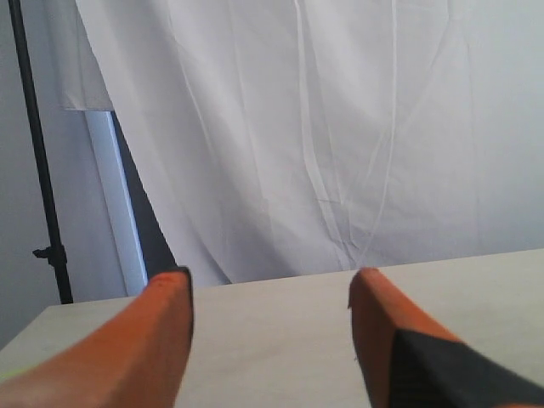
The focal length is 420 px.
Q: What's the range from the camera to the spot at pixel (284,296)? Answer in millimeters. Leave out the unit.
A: 649
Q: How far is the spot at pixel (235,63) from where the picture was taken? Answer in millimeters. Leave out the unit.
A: 781
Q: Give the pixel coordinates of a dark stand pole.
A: (38,153)
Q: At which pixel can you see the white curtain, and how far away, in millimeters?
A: (340,127), 795 mm
